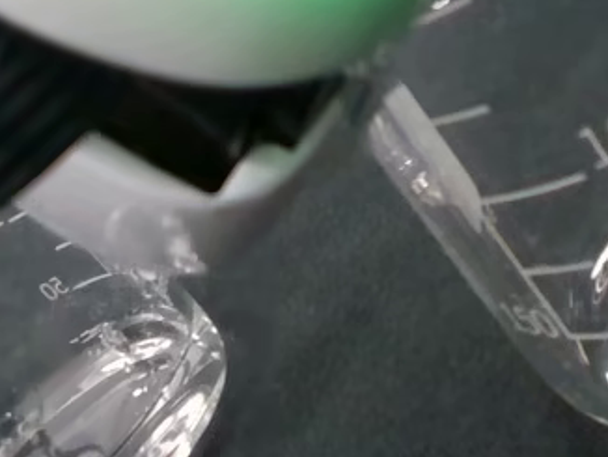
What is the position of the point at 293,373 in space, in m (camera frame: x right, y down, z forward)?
(-0.002, 0.023, 0.181)

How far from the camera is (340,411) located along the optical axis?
6.41 inches

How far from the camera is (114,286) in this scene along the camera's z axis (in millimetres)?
207

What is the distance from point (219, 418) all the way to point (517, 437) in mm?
65

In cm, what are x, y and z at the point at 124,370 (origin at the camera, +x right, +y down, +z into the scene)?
(-3.1, 2.5, 20.1)

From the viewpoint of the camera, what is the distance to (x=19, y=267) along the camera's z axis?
20.1 centimetres

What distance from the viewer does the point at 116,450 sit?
186 millimetres

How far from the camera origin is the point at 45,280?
0.666 feet

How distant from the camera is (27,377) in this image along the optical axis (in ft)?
0.656

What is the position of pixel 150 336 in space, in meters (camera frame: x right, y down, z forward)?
(-0.027, 0.019, 0.206)

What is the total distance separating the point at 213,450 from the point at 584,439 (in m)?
0.070

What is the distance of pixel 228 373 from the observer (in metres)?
0.195

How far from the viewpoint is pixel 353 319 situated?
183 mm

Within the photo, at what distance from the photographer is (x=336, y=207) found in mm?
224
